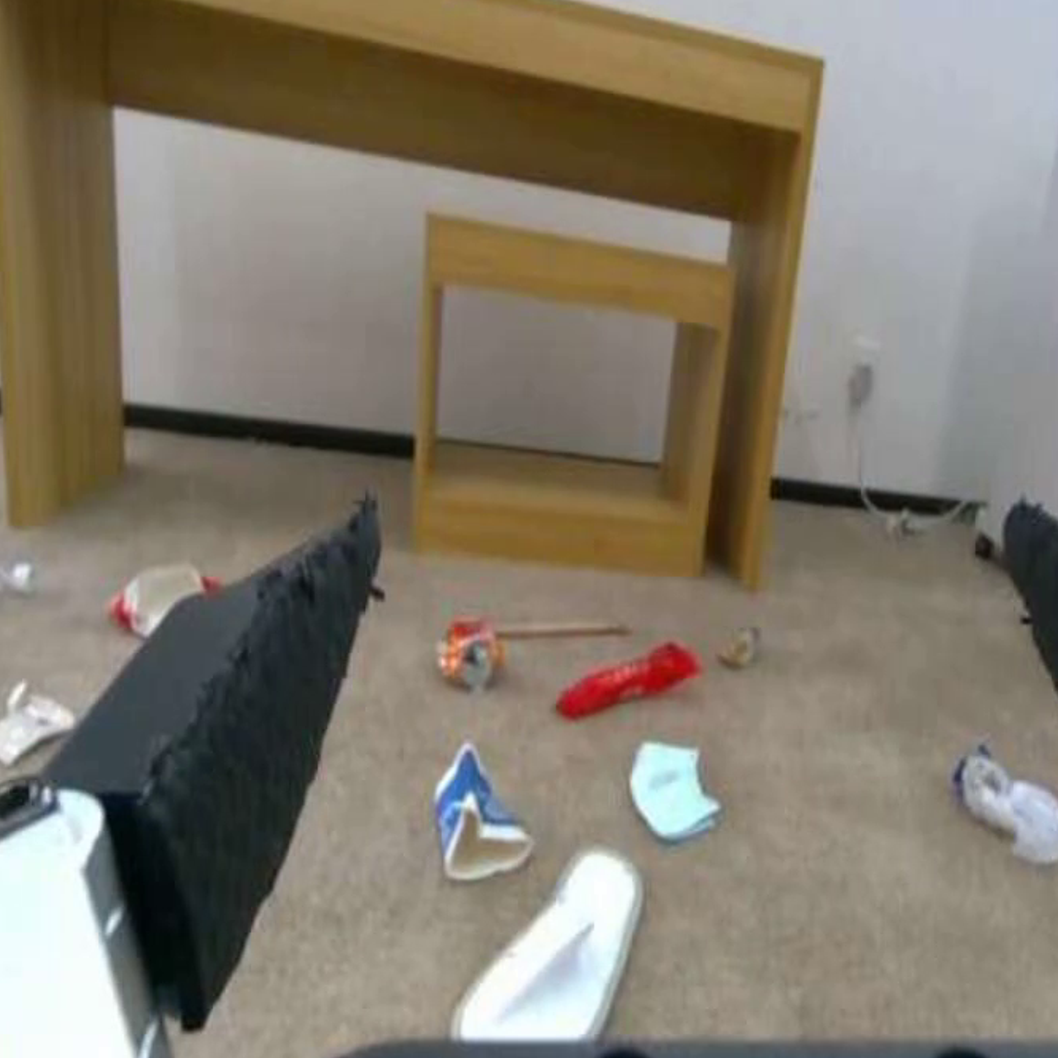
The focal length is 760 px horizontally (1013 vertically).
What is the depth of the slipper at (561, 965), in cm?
63.4
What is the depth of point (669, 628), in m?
1.34
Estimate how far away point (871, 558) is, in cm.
188.1
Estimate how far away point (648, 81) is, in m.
1.34
